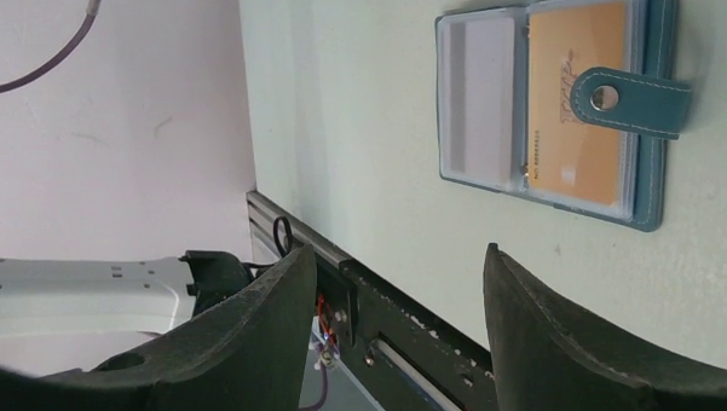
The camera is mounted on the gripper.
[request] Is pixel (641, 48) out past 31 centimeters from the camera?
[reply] No.
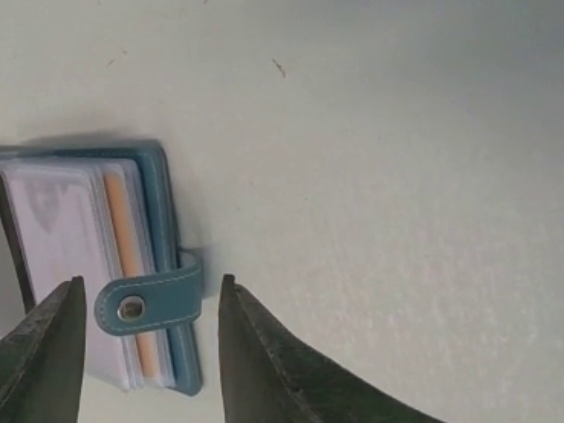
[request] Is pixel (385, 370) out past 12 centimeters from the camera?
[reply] Yes.
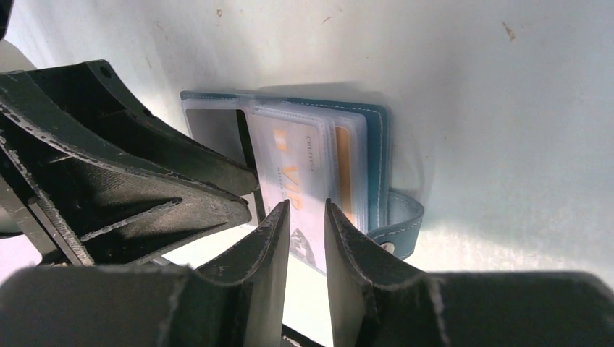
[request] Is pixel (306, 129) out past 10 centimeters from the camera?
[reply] Yes.
